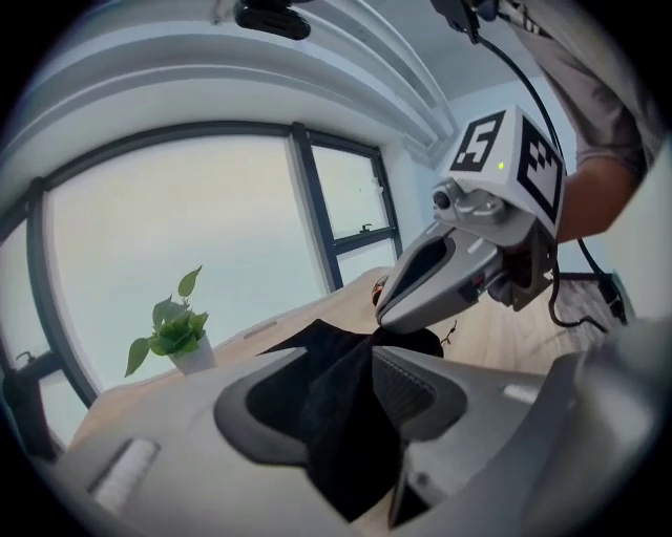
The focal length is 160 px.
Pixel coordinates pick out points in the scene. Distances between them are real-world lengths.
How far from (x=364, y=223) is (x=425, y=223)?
58.0cm

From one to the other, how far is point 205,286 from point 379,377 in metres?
0.854

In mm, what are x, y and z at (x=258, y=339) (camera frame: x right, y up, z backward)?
(-233, -201, -410)

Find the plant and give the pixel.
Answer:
(173, 330)

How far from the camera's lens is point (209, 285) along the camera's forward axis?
0.634 meters

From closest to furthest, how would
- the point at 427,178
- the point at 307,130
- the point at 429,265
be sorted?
the point at 429,265 → the point at 307,130 → the point at 427,178

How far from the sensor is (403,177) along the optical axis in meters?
1.277

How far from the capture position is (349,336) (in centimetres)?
32.9

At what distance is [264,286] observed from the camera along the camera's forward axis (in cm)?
81.3

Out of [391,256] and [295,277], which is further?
[391,256]

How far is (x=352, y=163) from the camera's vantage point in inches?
46.95

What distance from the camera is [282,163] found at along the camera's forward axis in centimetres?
84.3

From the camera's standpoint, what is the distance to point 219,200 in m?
0.646

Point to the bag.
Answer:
(347,442)

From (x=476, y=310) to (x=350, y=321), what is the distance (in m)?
0.306

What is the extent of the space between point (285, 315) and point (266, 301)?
354 mm

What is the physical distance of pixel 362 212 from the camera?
1.286 meters

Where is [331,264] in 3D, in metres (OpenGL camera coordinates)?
(-0.046, 0.036, -0.984)
